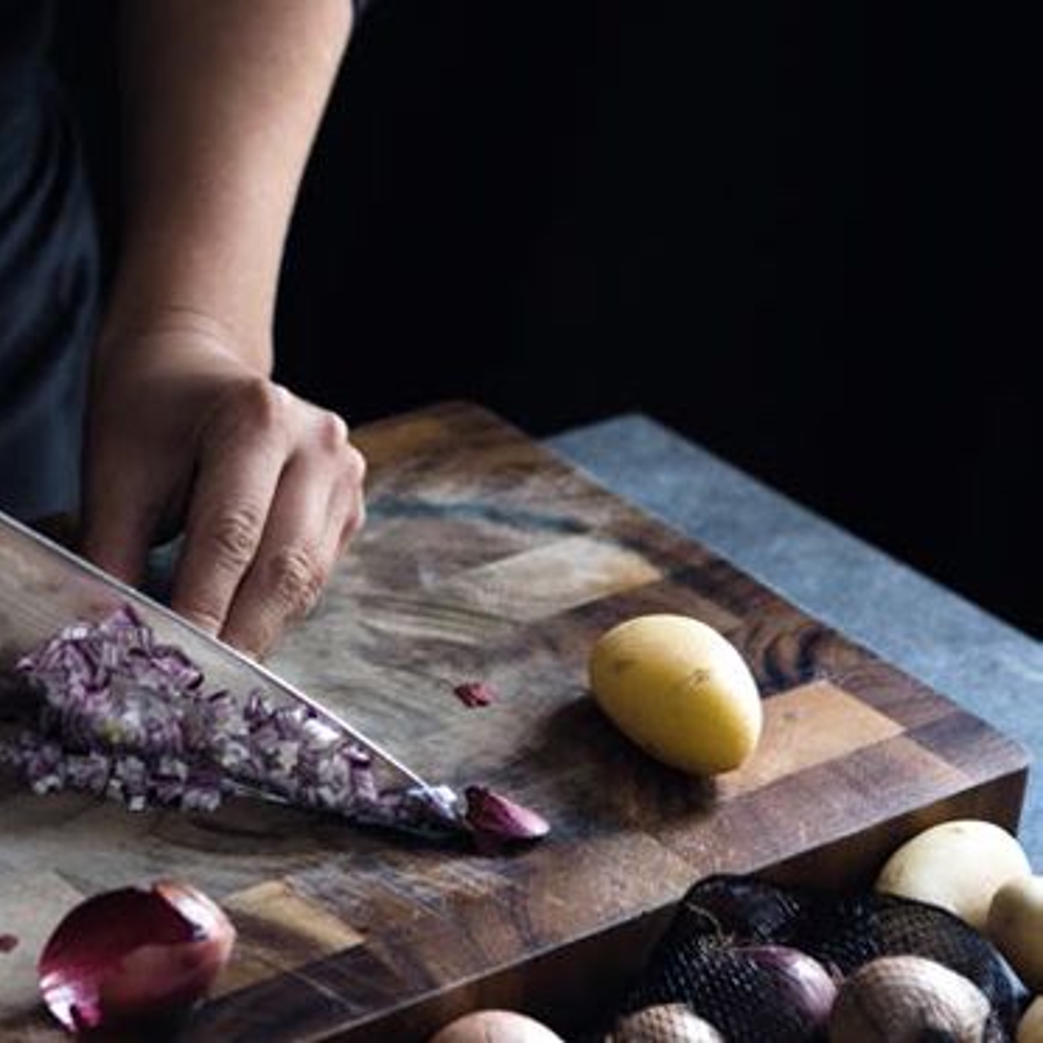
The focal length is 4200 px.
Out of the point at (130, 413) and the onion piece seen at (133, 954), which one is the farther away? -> point at (130, 413)
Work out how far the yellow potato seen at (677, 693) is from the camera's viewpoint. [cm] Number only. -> 106.9
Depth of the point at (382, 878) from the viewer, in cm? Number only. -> 103.3
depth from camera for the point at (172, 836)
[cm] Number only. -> 104.7
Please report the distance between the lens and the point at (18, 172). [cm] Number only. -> 126.0
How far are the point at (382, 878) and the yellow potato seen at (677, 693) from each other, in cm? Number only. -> 9.6
